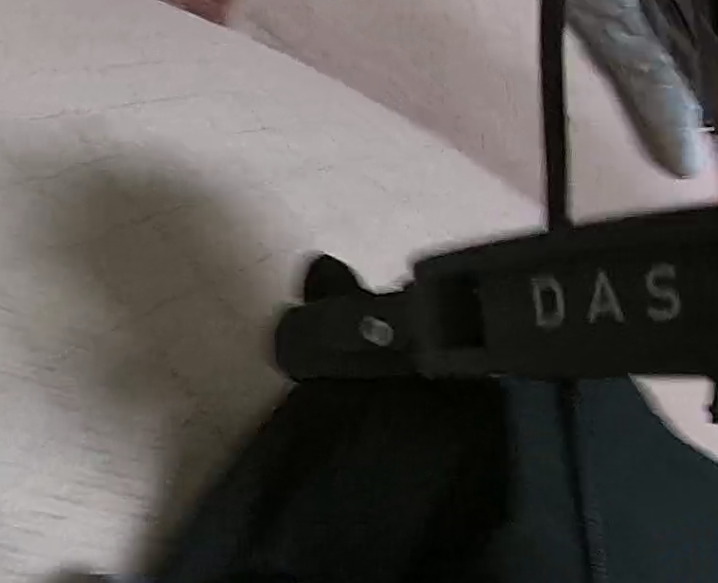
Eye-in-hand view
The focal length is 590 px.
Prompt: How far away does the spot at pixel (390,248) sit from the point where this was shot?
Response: The estimated depth of the spot at pixel (390,248) from the camera is 29.4 centimetres.

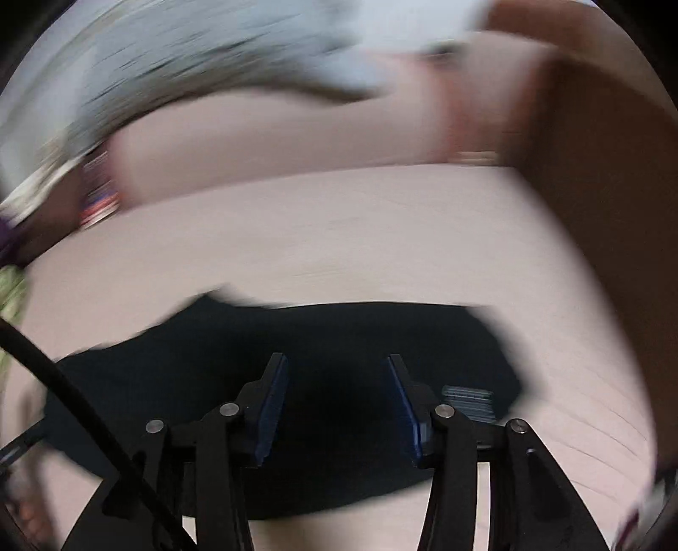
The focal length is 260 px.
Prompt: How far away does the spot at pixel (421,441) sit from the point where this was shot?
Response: The estimated depth of the spot at pixel (421,441) from the camera is 6.7 centimetres.

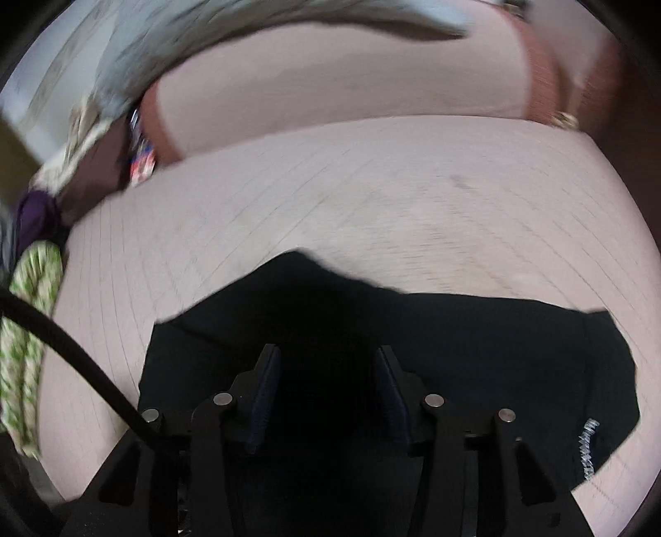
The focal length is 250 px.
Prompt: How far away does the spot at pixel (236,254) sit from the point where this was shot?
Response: The estimated depth of the spot at pixel (236,254) from the camera is 28.0 centimetres.

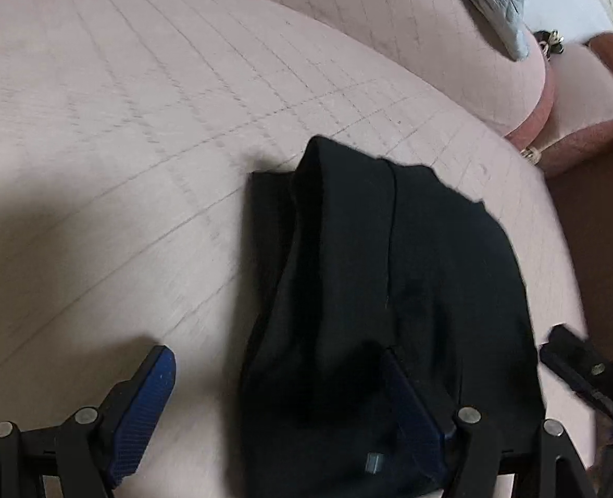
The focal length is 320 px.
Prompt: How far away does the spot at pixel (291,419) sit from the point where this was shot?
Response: The estimated depth of the spot at pixel (291,419) from the camera is 10.8 centimetres.

